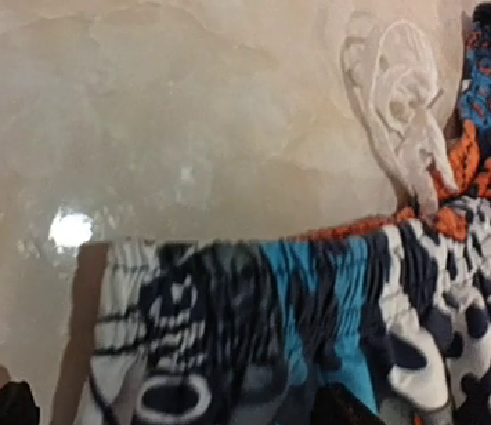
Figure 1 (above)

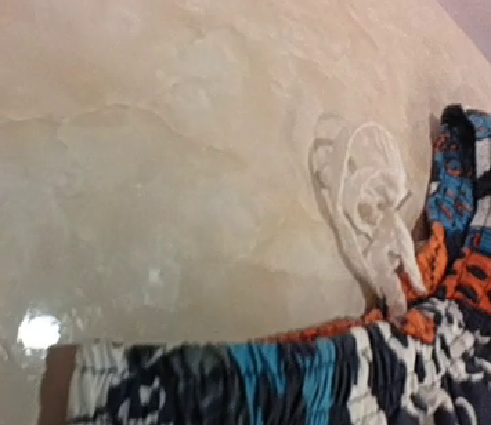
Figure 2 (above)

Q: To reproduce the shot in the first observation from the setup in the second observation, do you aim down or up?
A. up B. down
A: B. down
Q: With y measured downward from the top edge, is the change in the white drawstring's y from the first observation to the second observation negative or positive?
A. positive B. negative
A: A. positive
